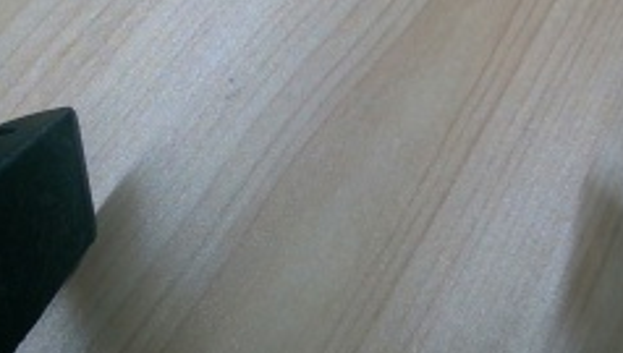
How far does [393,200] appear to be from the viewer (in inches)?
3.87

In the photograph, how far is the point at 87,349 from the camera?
0.301ft

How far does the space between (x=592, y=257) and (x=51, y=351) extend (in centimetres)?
8.9

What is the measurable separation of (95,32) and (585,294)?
0.100 metres

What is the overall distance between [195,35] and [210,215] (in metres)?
0.036

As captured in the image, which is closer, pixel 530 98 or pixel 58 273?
pixel 58 273

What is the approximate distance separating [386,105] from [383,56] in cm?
1.1

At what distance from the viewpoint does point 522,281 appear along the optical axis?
9.4 cm

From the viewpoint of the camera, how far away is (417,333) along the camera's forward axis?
3.60 inches

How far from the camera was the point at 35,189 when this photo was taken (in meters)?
0.072

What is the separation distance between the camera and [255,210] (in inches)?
3.87

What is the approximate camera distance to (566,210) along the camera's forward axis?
0.097 metres

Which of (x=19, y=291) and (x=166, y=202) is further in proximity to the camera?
(x=166, y=202)

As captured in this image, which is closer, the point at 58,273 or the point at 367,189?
the point at 58,273

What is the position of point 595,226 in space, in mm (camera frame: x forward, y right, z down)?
(96, 49, 8)

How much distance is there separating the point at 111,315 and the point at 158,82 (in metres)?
0.042

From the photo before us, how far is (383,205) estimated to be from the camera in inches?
3.87

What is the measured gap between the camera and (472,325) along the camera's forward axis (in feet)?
0.301

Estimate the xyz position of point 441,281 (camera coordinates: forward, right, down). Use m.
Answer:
(0.094, 0.021, 0.017)

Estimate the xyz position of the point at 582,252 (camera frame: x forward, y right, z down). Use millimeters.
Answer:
(95, 46, 13)

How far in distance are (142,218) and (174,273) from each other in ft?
0.037
